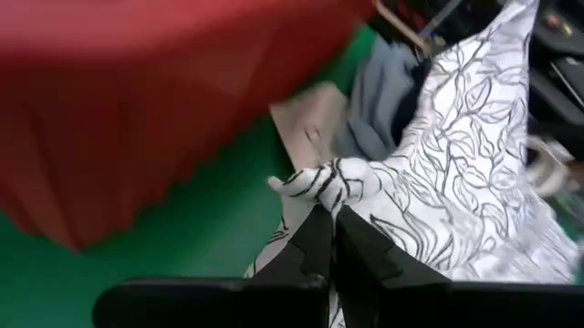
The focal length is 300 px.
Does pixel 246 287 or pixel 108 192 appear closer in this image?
pixel 246 287

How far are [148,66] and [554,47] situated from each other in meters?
1.03

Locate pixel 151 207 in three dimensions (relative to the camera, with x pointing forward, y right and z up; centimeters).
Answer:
(24.1, -11.7, -3.3)

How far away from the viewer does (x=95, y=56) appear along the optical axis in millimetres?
99

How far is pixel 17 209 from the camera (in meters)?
0.16

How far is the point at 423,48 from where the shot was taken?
69.5 cm

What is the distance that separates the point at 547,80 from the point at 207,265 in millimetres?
993

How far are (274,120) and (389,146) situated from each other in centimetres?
13.4

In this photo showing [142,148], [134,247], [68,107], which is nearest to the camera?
[68,107]

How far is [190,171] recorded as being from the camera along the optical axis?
26.7 centimetres

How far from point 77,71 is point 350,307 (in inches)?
4.41

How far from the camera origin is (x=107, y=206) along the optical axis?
18.0 centimetres

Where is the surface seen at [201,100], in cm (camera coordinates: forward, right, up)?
(18.4, -5.8, 4.1)

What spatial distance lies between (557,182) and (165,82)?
0.60 metres

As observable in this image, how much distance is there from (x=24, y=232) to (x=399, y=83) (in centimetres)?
40.3

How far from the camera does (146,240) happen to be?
0.743 ft

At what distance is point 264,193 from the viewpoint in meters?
0.29

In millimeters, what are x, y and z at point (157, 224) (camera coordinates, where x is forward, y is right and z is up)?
(236, -110, -46)

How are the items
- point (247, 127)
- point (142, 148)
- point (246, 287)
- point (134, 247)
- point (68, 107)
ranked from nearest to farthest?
point (246, 287) < point (68, 107) < point (142, 148) < point (134, 247) < point (247, 127)

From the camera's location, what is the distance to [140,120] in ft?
0.46

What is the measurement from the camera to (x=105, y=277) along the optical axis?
20.3cm

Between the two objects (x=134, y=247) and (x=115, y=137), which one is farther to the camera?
(x=134, y=247)

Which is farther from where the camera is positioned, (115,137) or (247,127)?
(247,127)
